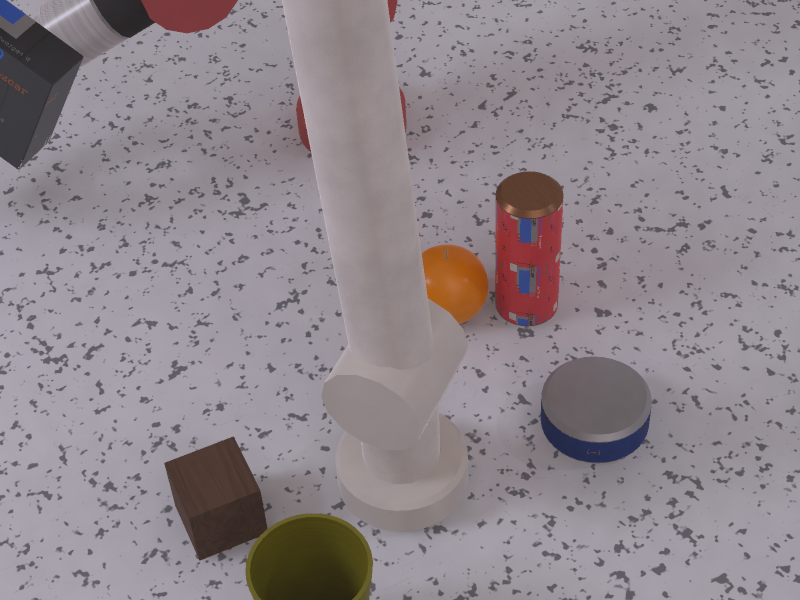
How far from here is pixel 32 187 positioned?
1429 millimetres

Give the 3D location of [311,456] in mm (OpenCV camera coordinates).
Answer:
(-69, 123, 1204)

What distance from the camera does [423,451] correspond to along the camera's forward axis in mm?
1120

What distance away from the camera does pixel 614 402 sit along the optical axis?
1.18 meters

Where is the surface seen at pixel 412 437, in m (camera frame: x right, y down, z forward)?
(0.009, 0.095, 1.063)

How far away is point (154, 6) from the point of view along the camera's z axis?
1.20 meters

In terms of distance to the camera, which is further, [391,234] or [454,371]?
[454,371]

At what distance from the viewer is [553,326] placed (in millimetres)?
1285

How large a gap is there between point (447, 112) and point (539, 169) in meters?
0.12

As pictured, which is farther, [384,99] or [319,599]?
[319,599]

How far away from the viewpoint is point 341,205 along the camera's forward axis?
0.94 meters

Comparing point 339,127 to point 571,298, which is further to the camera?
point 571,298

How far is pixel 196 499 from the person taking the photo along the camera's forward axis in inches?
43.85

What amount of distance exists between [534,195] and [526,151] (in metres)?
0.24

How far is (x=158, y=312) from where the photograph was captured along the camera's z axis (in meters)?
1.31

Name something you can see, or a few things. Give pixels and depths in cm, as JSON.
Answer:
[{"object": "can", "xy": [595, 409], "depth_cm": 118.0}]

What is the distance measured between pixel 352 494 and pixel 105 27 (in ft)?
1.39

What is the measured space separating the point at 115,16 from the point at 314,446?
14.83 inches
